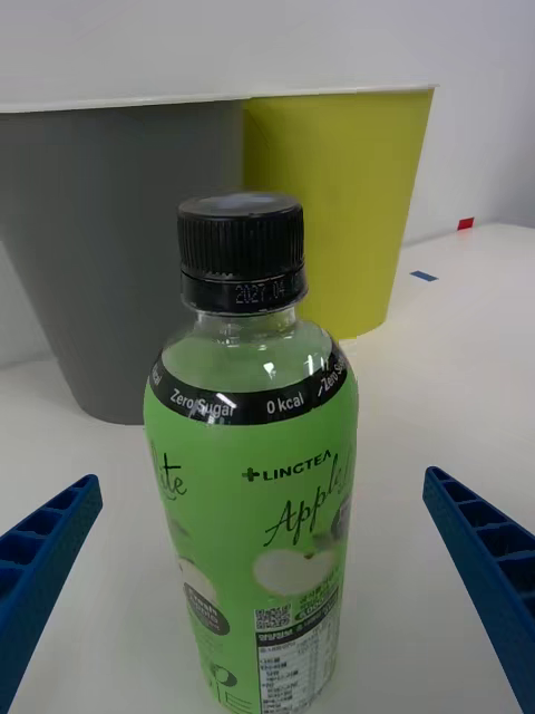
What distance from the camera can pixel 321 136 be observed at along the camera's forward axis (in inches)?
13.43

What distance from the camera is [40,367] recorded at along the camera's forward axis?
44.0 centimetres

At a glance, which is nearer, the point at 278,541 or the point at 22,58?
the point at 278,541

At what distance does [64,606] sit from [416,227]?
0.689 m

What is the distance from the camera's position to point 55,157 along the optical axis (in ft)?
0.759

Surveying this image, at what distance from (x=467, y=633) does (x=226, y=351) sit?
199 mm

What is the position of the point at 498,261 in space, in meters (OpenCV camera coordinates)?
(0.346, -0.145, 0.646)

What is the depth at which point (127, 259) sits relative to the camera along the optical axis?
0.275m

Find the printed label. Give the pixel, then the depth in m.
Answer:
(268, 536), 0.117 m

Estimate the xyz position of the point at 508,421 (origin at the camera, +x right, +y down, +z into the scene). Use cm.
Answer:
(18.9, 4.8, 33.8)

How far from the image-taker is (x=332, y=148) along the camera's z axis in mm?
349

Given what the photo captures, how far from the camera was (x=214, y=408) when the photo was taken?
0.339ft

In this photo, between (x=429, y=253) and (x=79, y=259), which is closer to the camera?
(x=79, y=259)

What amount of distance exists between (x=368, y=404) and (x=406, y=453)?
0.062 m

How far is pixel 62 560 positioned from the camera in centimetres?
11.3

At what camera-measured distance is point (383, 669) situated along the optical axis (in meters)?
0.197

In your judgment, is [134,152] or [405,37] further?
[405,37]

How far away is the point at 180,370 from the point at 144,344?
0.697 feet
